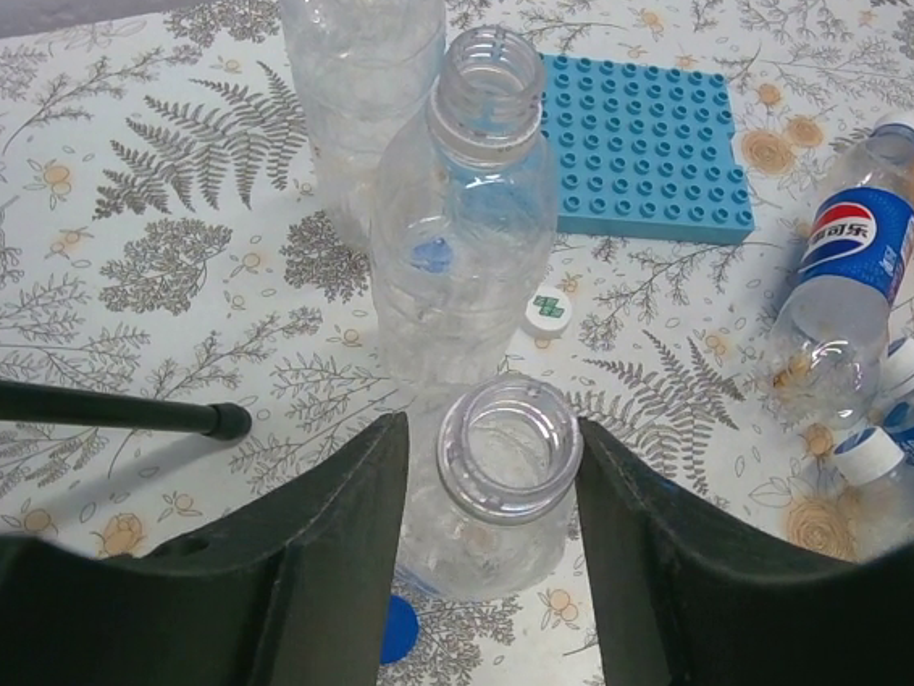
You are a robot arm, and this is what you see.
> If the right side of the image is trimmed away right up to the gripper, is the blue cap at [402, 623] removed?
no
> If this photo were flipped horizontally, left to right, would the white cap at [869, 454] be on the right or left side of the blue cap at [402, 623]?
left
